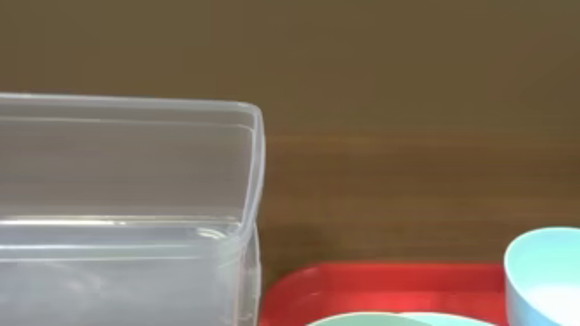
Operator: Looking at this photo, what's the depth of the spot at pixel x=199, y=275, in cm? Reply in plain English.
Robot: The spot at pixel x=199, y=275 has a depth from the camera of 26.8cm.
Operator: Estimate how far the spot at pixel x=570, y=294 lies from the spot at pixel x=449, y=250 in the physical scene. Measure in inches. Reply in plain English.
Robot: The 3D distance between the spot at pixel x=449, y=250 and the spot at pixel x=570, y=294 comes to 3.8in.
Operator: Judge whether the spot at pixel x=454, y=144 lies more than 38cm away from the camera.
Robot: Yes
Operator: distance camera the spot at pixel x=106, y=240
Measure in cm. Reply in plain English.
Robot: From the lens, the spot at pixel x=106, y=240 is about 43.5cm away.
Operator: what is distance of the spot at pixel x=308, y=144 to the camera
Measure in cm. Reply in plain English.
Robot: From the lens, the spot at pixel x=308, y=144 is about 59.8cm away.
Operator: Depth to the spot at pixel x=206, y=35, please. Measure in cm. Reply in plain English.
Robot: The spot at pixel x=206, y=35 appears at a camera distance of 57.7cm.
